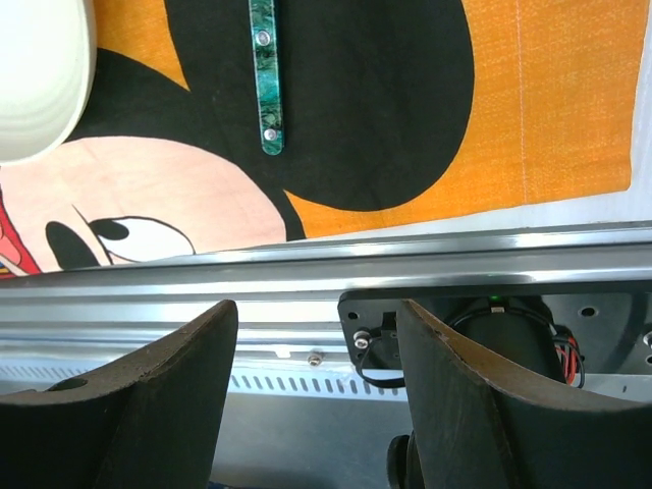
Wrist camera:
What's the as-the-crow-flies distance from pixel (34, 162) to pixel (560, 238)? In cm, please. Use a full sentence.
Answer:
The direct distance between pixel (34, 162) and pixel (560, 238) works out to 32.8 cm.
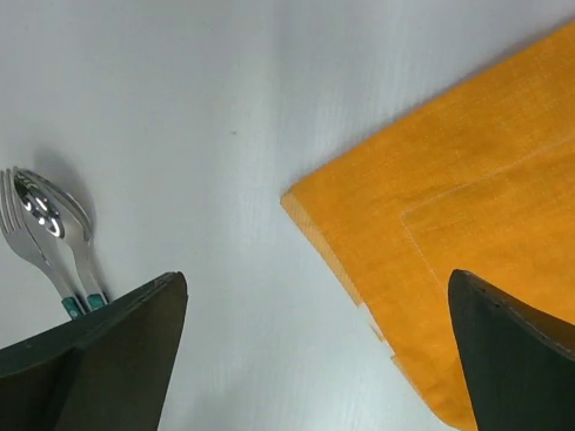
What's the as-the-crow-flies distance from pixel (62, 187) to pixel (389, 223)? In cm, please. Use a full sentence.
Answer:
The direct distance between pixel (62, 187) and pixel (389, 223) works out to 22.2 cm.
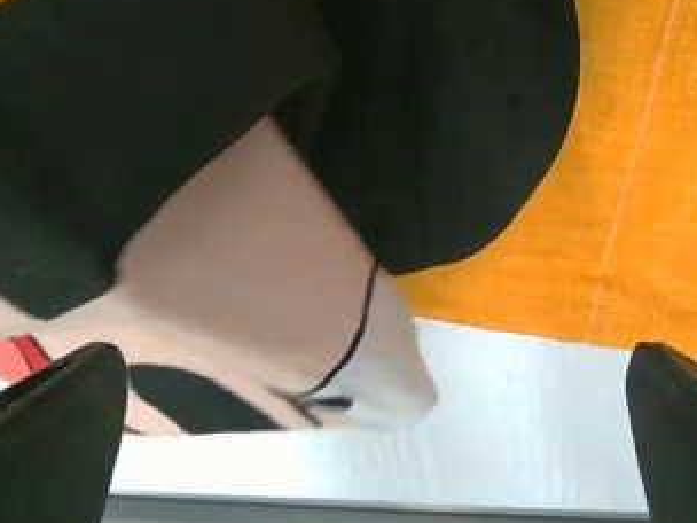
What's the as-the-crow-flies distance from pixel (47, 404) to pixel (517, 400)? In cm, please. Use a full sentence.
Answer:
The direct distance between pixel (47, 404) and pixel (517, 400) works out to 20.7 cm.
